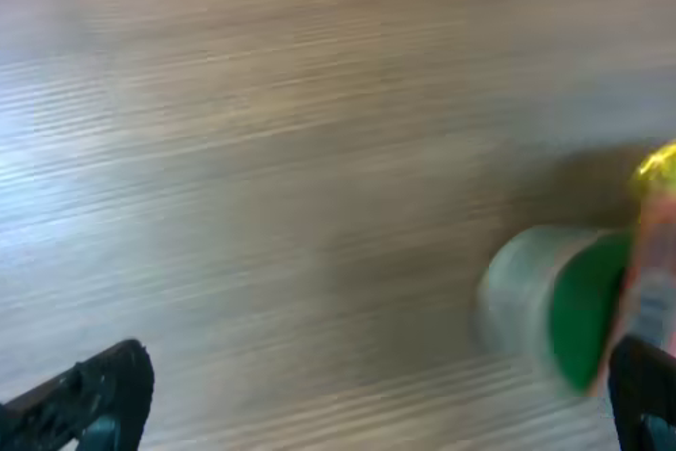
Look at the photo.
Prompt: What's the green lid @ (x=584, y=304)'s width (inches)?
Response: 0.9 inches

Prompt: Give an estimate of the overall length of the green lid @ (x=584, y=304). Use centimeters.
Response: 5.1 centimeters

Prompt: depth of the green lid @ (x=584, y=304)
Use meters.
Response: 0.143 meters

